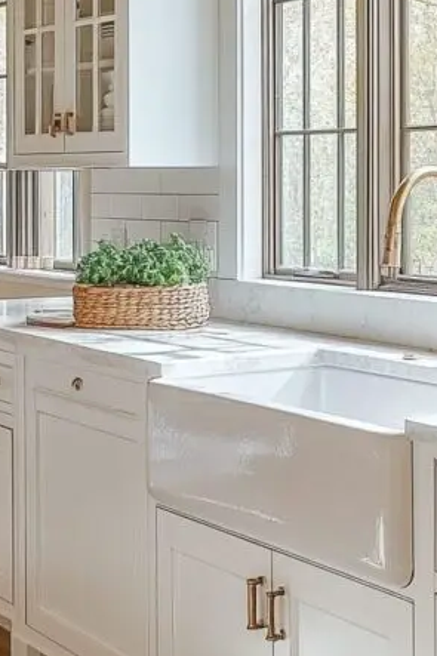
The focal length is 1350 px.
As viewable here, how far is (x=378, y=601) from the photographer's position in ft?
7.83

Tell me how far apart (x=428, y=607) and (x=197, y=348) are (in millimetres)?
1095

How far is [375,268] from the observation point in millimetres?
3495

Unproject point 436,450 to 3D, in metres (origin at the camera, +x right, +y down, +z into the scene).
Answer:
(0.36, 0.20, 2.24)

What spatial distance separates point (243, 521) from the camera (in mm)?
2692

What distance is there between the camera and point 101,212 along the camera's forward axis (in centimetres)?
448

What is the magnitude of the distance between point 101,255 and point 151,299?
23 centimetres

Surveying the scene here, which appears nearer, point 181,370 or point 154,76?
point 181,370

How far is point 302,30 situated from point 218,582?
167cm

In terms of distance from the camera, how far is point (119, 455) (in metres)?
3.11

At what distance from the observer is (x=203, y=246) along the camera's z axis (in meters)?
4.03

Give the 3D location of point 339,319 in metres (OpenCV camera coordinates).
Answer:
(0.32, -0.02, 3.55)

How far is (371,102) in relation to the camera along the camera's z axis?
3.44 metres

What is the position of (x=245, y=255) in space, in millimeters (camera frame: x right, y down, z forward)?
(77, -211, 3908)

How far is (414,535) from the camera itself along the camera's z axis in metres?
2.30

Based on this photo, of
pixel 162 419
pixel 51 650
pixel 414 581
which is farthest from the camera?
pixel 51 650

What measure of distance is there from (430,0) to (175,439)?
1310 mm

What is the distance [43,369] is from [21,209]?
80.1 inches

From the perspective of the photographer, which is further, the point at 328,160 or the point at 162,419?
the point at 328,160

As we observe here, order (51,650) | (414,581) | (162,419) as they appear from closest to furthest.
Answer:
(414,581), (162,419), (51,650)

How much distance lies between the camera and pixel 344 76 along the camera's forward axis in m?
3.63

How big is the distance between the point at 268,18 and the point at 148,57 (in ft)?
1.22
